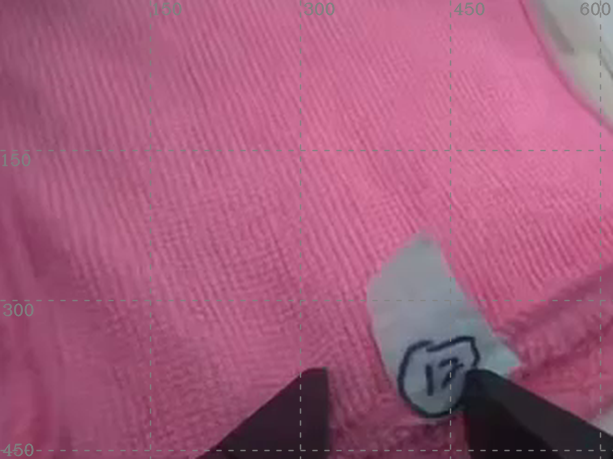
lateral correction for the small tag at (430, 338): 0.7 cm right
